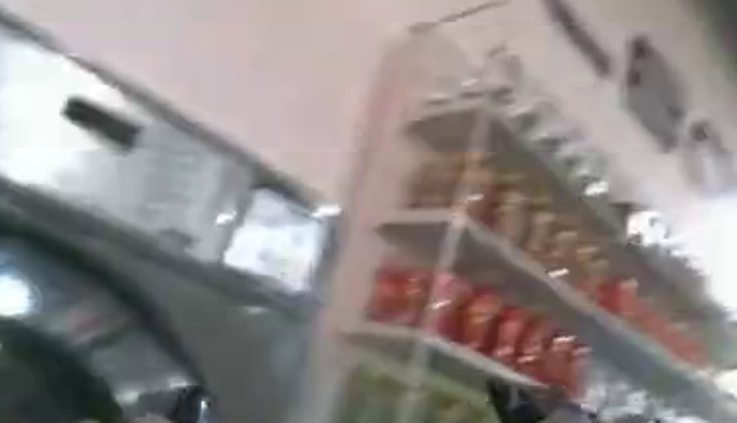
From the camera, how far is pixel x=682, y=192? Answer: 356 cm.
From the camera, how far is pixel x=12, y=64? Answer: 51 cm.
From the camera, how far is pixel x=244, y=68? Answer: 169 cm.
From the camera, how far is pixel x=226, y=176? Answer: 65 cm.
From the camera, how far is pixel x=87, y=184? Answer: 55 cm.
From the camera, how far is pixel x=425, y=87? Answer: 201 cm.
I want to know how far pixel x=528, y=228 is from the camera. Answer: 201 cm.
